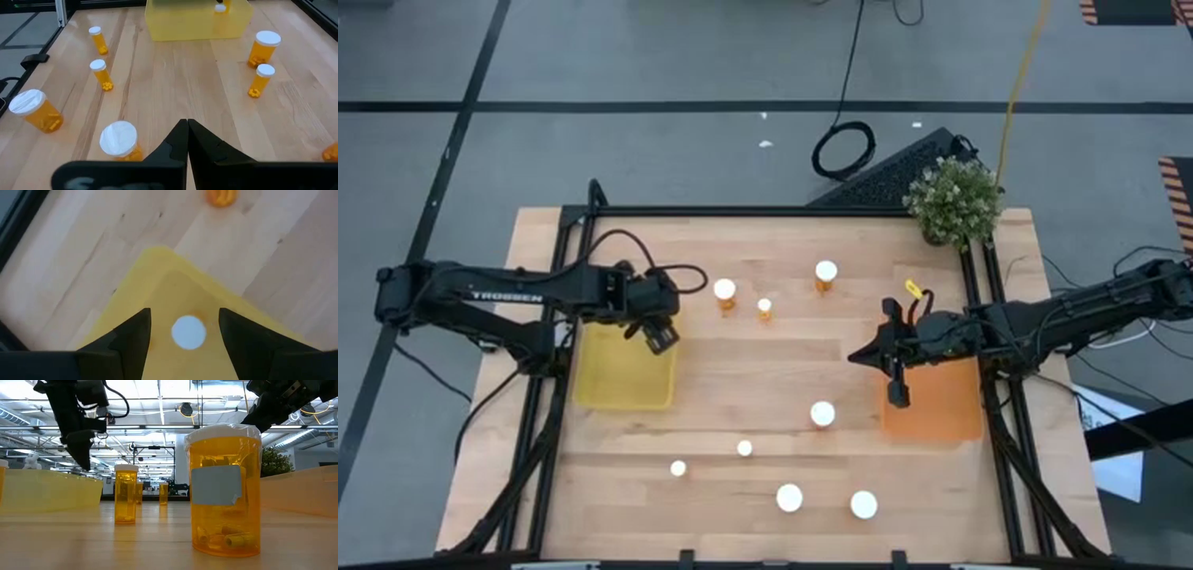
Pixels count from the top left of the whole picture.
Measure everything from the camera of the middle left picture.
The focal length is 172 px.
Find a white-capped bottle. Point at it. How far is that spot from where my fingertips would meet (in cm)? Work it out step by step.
Where the fingertips would meet: pixel (186, 316), depth ≈ 11.0 cm
White-capped bottle: pixel (188, 332), depth ≈ 13.3 cm
Ahead = object depth - fingertip depth = 13.3 - 11.0 = 2.3 cm
Right of the fingertips ≈ 0.4 cm
Down from the fingertips ≈ 1.7 cm
Straight-line distance = sqrt(ahead^2 + right^2 + down^2) = sqrt(2.3^2 + 0.4^2 + 1.7^2) = 2.9 cm
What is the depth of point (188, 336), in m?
0.133
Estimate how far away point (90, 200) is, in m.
0.232
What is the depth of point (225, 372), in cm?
18.6
